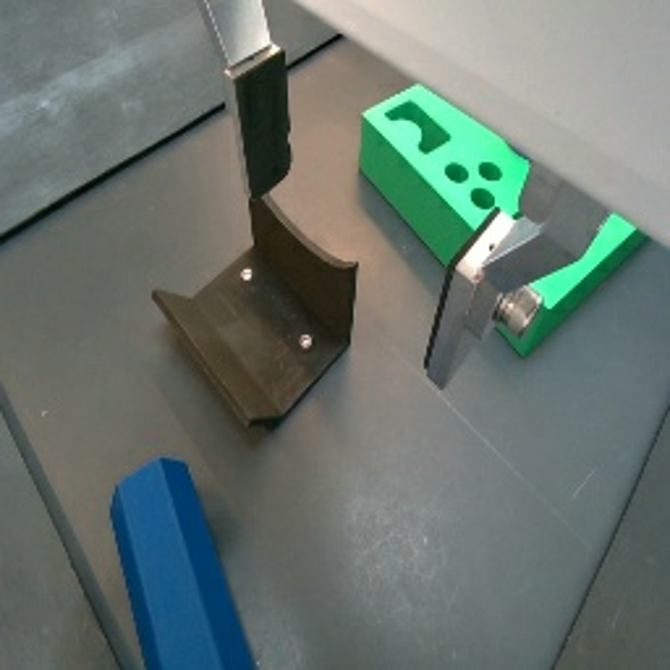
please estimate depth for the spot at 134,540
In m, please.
around 0.23 metres

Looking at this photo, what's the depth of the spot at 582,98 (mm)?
around 62 millimetres

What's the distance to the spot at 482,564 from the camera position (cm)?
around 27 centimetres

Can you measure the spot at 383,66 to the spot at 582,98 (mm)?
around 544 millimetres

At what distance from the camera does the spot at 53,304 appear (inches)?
around 14 inches

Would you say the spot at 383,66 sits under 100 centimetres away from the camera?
yes

